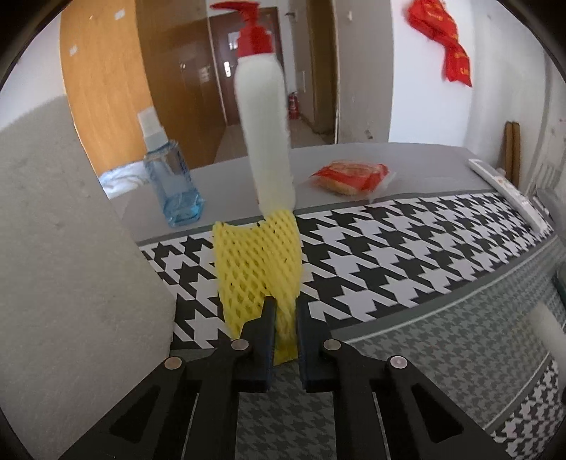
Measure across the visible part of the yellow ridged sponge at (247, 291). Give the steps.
Actual span ≈ 5.5 cm
Endpoints: (219, 295), (299, 285)
Span in pixels = √((299 − 219)² + (295 − 285)²) = 81 px
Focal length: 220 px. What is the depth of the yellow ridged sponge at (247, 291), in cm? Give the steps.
Distance from the camera = focal length × actual span / span in pixels = 220 × 5.5 / 81 = 14.9 cm
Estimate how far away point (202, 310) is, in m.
0.148
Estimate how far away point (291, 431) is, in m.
0.088
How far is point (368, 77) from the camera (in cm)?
99.6
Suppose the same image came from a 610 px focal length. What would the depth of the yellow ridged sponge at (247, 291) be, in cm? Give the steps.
Distance from the camera = focal length × actual span / span in pixels = 610 × 5.5 / 81 = 41.4 cm
